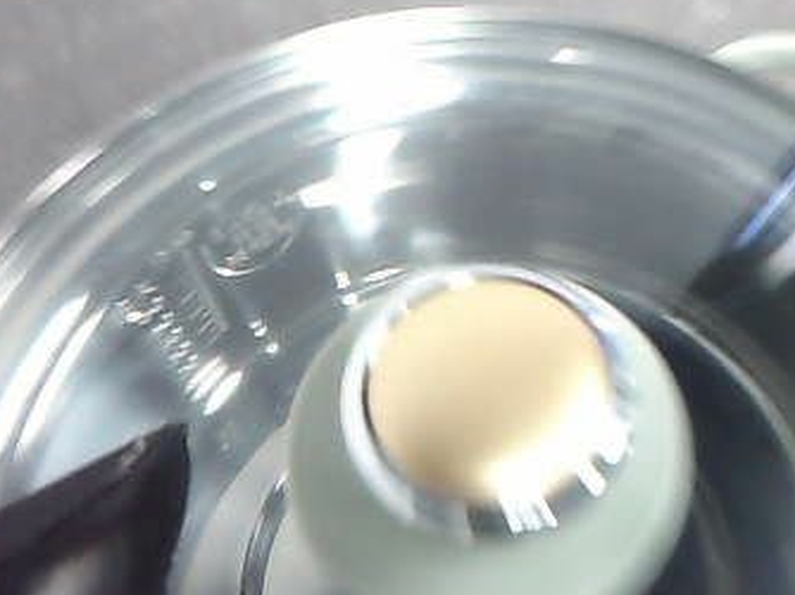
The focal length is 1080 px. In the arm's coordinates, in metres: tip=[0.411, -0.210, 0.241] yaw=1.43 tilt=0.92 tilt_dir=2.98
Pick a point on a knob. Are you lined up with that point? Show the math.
Knob: pixel (489, 443)
Going straight down, the gripper lands at: (550, 566)
Gap right in the image ≈ -0.009 m
Gap up in the image ≈ 0.015 m
Image right, in the arm's axes = (cos(yaw), sin(yaw)) = (cos(1.43), sin(1.43)) = (0.140, 0.990)
Image up, in the arm's axes = (-sin(yaw), cos(yaw)) = (-0.990, 0.140)
Move = gap right · image right + gap up · image up = -0.009 · (0.140, 0.990) + 0.015 · (-0.990, 0.140) = (-0.016, -0.007) m
Goal = tip + move = (0.411, -0.210) + (-0.016, -0.007) = (0.395, -0.217) m
Length of the move = √((-0.016)² + (-0.007)²) = 0.017 m
Lined up (within 0.02 m)? 0.017 < 0.02, so yes
